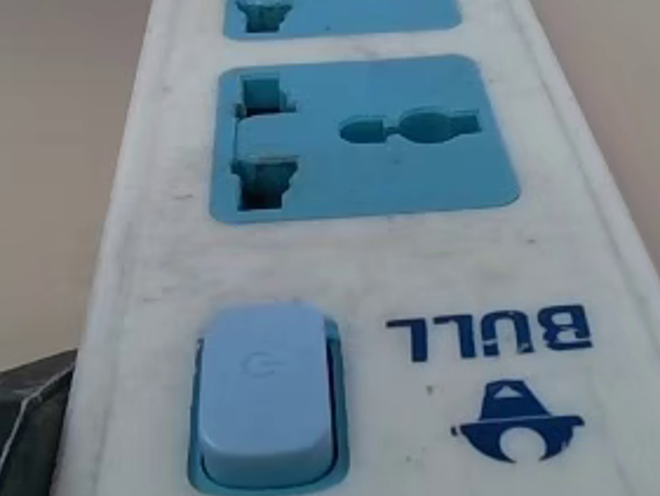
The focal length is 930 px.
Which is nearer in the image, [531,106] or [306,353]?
[306,353]

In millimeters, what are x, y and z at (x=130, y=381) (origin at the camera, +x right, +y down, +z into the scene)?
(-17, 11, 76)

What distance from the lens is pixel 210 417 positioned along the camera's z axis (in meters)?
0.069

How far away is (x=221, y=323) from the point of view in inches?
3.01

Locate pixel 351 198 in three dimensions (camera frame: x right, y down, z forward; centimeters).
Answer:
(0.2, -0.5, 9.5)

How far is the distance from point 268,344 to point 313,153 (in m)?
0.033

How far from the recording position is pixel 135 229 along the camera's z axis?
0.307ft

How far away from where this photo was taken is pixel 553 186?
0.096m

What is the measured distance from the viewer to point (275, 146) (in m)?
0.104

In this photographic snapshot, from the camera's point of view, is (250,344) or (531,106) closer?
(250,344)

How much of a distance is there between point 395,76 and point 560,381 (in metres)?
0.053

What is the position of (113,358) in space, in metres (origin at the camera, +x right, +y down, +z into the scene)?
(-0.018, 0.009, 0.078)

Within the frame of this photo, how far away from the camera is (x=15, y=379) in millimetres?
81

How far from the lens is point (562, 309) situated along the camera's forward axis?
8.1 cm

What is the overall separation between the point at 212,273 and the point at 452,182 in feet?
0.090

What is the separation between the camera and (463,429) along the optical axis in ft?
0.234

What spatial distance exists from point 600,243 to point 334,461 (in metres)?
0.036

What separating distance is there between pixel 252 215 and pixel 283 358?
0.079ft

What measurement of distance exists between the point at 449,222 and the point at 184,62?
1.91 inches

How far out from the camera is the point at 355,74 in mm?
117
